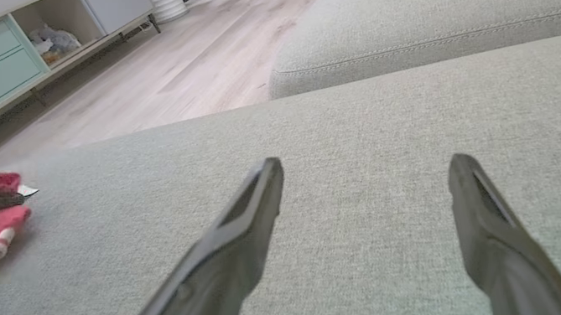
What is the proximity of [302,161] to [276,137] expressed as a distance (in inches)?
2.00

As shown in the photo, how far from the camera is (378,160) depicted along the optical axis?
0.767 feet

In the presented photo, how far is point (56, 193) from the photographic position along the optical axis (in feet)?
1.279

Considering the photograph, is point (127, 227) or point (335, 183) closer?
point (335, 183)

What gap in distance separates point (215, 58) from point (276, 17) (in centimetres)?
48.8

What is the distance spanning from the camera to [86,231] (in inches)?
12.10

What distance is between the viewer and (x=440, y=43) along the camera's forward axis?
468mm

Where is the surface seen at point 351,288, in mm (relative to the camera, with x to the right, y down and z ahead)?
(30, 55, 172)

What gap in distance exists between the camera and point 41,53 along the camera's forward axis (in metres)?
2.453

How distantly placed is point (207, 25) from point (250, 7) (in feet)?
0.973

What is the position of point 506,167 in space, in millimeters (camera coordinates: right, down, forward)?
(110, 6, 187)

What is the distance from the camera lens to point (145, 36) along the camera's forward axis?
3181 millimetres

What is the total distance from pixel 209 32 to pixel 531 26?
2316 millimetres

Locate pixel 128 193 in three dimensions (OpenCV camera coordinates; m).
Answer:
(-0.109, 0.026, 0.331)

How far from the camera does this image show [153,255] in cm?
25.0

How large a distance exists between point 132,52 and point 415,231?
2.944 meters

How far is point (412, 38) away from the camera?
486 mm

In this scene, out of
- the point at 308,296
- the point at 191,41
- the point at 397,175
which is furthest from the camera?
the point at 191,41

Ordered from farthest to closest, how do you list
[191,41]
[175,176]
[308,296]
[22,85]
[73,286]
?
[191,41] > [22,85] > [175,176] > [73,286] > [308,296]

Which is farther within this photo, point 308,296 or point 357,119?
point 357,119

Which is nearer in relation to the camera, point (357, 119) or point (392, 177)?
point (392, 177)

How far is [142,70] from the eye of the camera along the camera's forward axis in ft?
7.634

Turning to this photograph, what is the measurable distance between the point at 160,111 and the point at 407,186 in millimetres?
1576
